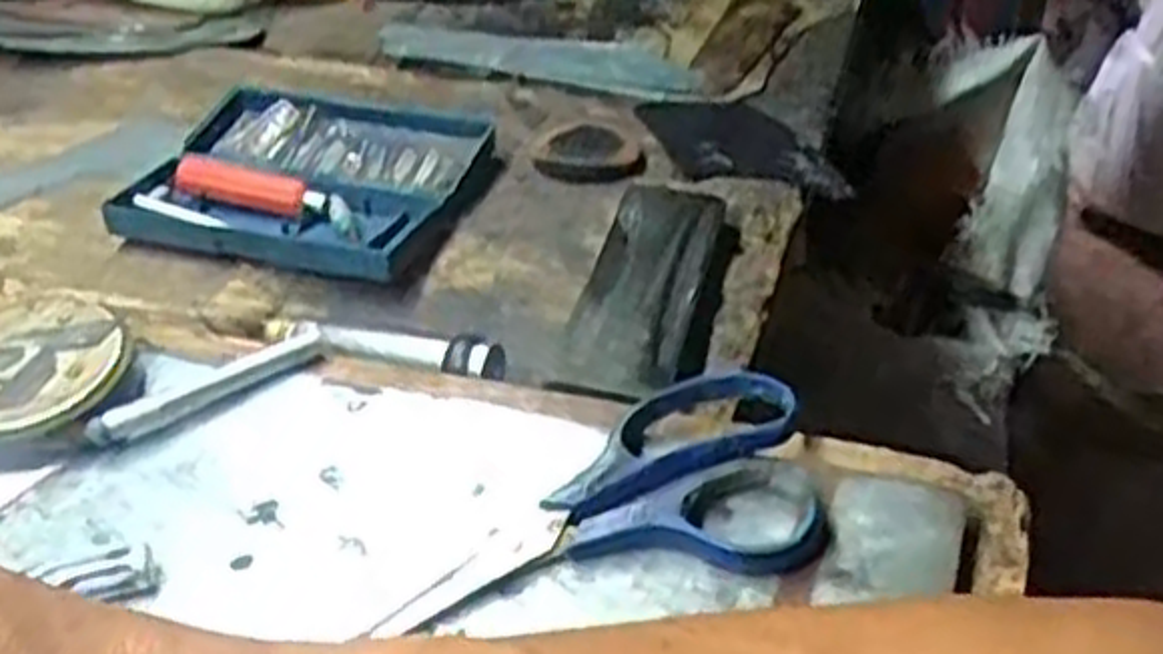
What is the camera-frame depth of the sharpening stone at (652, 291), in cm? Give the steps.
Edge pixels: (669, 187), (606, 393)
Actual size parallel to the image plane ≈ 9.7 cm
Size in pixels = √((669 - 606)² + (393 - 187)²) = 215 px
Focal length ≈ 1220 px
Depth = focal length × actual size / size in pixels = 1220 × 9.7 / 215 = 55.0 cm
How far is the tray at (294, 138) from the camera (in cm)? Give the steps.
Edge pixels: (103, 217), (493, 126)
Actual size parallel to the image plane ≈ 20.3 cm
Size in pixels = √((493 - 103)² + (217 - 126)²) = 400 px
Depth = focal length × actual size / size in pixels = 1220 × 20.3 / 400 = 61.9 cm
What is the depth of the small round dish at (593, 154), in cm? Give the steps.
Edge pixels: (529, 154), (643, 150)
Actual size parallel to the image plane ≈ 6.0 cm
Size in pixels = √((643 - 529)² + (154 - 150)²) = 114 px
Depth = focal length × actual size / size in pixels = 1220 × 6.0 / 114 = 64.2 cm
